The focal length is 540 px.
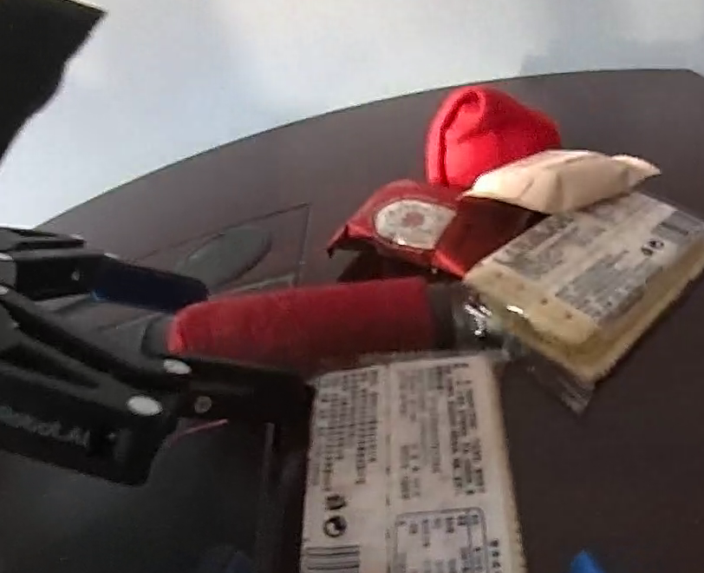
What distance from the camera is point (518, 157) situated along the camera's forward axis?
0.768ft

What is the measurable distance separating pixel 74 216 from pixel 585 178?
477 mm

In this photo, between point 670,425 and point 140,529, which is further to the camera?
point 140,529

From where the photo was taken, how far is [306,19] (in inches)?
16.57

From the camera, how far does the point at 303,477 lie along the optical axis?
0.164 m

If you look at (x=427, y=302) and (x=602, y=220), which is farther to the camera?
(x=602, y=220)

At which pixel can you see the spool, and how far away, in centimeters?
(302, 326), 18.0 centimeters

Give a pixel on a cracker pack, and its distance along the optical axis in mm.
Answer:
[406,543], 118 mm

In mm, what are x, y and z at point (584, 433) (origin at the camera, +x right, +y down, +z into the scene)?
(72, 43, 147)

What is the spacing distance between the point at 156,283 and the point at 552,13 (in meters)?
0.399

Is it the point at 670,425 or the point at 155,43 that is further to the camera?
the point at 155,43

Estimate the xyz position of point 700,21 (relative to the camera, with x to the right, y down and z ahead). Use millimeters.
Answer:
(314, -283, 385)

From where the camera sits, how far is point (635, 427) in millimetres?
143

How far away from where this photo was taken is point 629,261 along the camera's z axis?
0.587ft

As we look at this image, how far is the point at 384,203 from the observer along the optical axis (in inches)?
9.60

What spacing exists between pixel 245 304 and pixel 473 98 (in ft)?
0.481

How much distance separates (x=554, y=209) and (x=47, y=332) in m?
0.179

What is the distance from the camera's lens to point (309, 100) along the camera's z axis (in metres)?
0.468

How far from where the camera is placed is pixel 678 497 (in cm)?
12.0
